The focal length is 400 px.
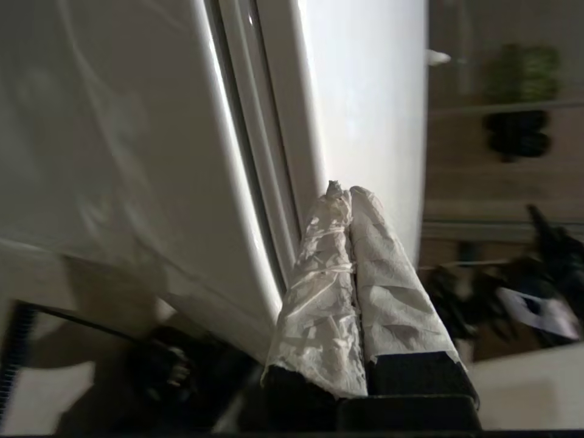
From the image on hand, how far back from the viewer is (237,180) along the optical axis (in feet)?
0.66

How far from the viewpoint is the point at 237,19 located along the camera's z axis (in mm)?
163

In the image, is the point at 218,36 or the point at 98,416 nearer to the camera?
the point at 218,36

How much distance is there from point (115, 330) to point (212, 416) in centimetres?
27.5

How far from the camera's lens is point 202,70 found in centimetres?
17.0

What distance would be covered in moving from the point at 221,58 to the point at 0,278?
1.604 ft

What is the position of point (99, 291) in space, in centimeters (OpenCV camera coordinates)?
(-30.0, 11.4, 62.2)

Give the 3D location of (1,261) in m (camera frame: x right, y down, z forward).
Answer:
(-0.361, 0.054, 0.499)

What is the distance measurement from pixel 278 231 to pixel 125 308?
544 millimetres

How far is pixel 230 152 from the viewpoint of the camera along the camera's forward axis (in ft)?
0.62

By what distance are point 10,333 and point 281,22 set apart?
1.758 ft

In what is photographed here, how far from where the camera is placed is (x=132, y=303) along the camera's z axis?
0.68 m

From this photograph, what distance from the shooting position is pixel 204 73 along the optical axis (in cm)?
17.1

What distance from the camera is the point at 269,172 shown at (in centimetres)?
20.0

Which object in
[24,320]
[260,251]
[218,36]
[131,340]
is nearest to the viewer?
[218,36]

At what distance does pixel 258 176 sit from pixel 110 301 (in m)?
0.54

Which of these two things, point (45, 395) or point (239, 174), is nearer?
point (239, 174)

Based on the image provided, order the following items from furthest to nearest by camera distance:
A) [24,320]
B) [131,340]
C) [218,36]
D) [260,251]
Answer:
1. [131,340]
2. [24,320]
3. [260,251]
4. [218,36]

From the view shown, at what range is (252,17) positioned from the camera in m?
0.17

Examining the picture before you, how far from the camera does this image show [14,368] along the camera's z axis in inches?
19.81

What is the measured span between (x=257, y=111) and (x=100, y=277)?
54.5 cm

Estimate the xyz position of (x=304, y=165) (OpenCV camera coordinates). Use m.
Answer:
(0.006, -0.026, 0.196)

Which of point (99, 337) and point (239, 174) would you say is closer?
point (239, 174)
